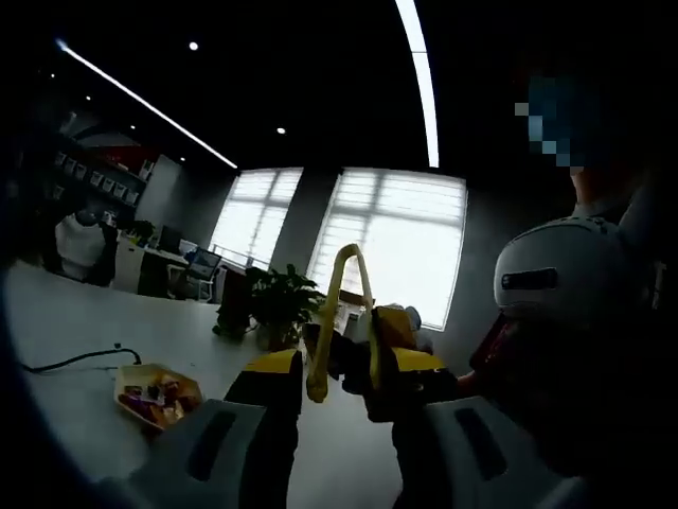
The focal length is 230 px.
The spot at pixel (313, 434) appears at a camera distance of 37 cm.
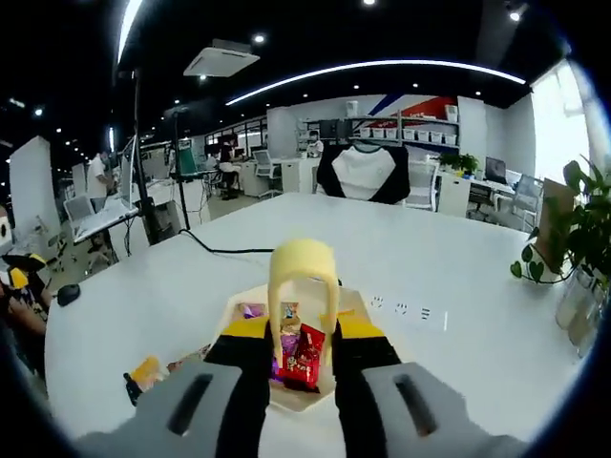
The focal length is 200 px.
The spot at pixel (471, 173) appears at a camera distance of 183 cm.
